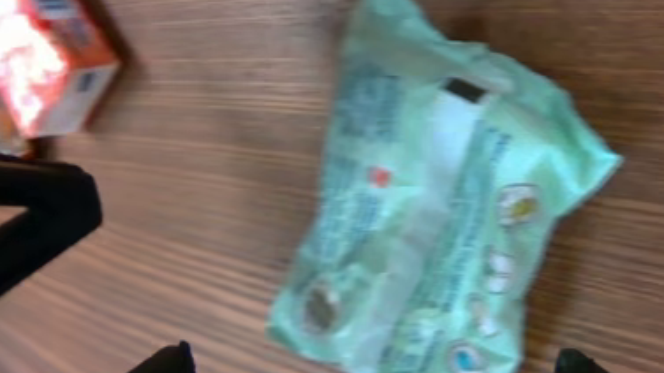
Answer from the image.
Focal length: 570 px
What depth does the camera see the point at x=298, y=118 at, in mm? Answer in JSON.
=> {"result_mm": 204}
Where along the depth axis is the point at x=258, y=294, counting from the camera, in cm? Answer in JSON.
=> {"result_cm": 23.3}
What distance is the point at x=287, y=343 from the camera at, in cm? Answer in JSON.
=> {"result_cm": 20.8}
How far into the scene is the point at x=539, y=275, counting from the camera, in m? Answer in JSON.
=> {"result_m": 0.162}
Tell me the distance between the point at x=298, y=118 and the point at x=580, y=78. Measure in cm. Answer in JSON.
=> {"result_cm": 9.7}
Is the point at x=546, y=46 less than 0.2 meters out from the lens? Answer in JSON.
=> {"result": true}
